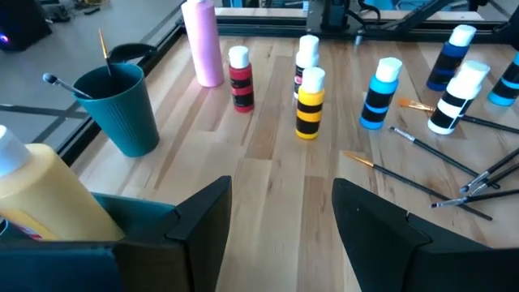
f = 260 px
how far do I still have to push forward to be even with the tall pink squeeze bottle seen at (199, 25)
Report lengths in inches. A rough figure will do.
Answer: 14
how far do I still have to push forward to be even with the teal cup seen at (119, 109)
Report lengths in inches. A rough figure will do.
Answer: 8
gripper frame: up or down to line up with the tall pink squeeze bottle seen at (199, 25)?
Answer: up
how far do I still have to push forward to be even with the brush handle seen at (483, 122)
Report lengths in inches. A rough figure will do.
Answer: 11
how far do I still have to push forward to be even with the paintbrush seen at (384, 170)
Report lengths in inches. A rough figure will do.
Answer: 8
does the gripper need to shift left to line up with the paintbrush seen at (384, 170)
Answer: No
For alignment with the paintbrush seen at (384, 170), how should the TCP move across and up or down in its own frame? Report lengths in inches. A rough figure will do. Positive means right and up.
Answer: (6, -3)
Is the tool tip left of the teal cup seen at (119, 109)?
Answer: No
